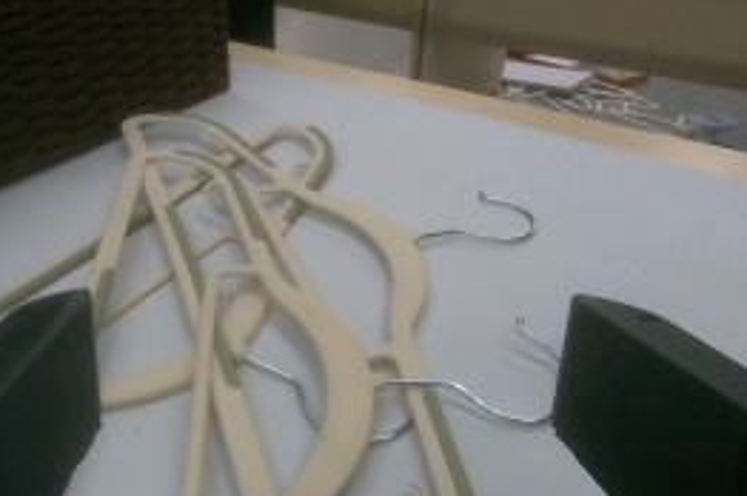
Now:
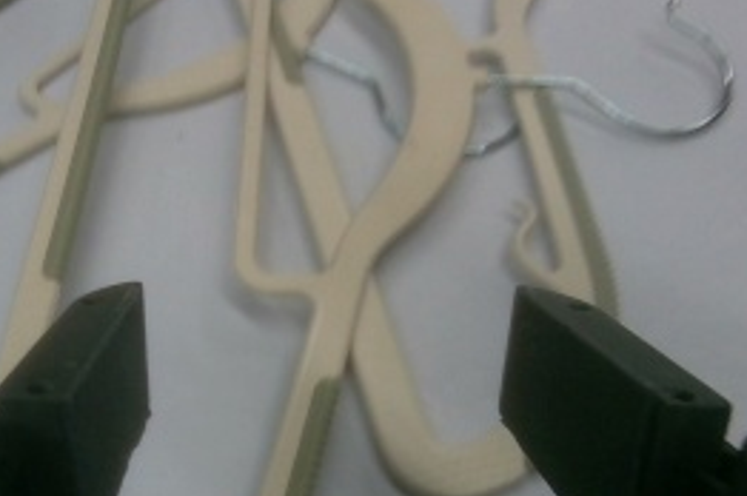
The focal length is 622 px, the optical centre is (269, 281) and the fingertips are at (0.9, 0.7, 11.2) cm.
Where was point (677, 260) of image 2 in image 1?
out of view
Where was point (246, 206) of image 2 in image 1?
[190, 493]
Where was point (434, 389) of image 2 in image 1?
out of view
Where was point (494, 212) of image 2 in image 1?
[396, 493]
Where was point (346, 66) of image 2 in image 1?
[275, 368]
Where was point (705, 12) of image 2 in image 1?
[545, 326]
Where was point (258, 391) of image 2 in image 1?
out of view
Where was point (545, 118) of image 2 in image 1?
[432, 411]
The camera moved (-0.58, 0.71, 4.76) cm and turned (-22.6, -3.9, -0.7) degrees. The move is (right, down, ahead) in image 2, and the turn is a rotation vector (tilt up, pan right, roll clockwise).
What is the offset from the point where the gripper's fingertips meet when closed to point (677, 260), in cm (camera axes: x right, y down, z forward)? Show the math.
Same point in image 1: out of view, so can't triangulate
Estimated depth ≈ 16.9 cm
Right of the camera = (x − centre x) × depth ÷ focal length = (677 − 269) × 16.9 ÷ 622 = 11.1 cm
Down from the camera = (y − centre y) × depth ÷ focal length = (260 − 281) × 16.9 ÷ 622 = -0.6 cm
From the fingertips = (right, down, depth) − fingertips = (11.1, -0.6, 16.9) − (0.9, 0.7, 11.2) = (10.2, -1.3, 5.7) cm
Between the fingers? no
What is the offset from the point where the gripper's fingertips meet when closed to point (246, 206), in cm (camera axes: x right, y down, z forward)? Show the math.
Same point in image 1: (190, 493)
Lens distortion: small
Without the rotation = (190, 493) rotated by (22.6, 3.9, 0.7) degrees = (235, 239)
Disparity in y = 239 − 206 = 33 px
Pixels from centre = 239 − 281 = -42 px
Depth = (focal length × move down − pixels from centre × move ahead) ÷ disparity = (622 × 0.71 − (-42) × 4.76) ÷ 33 = (441.62 − (-199.92)) ÷ 33 = 641.54 ÷ 33 = 19.4 cm
Right of the camera = (x − centre x) × depth ÷ focal length = (246 − 269) × 19.4 ÷ 622 = -0.7 cm
Down from the camera = (y − centre y) × depth ÷ focal length = (206 − 281) × 19.4 ÷ 622 = -2.3 cm
From the fingertips = (right, down, depth) − fingertips = (-0.7, -2.3, 19.4) − (0.9, 0.7, 11.2) = (-1.6, -3.0, 8.2) cm
Between the fingers? no
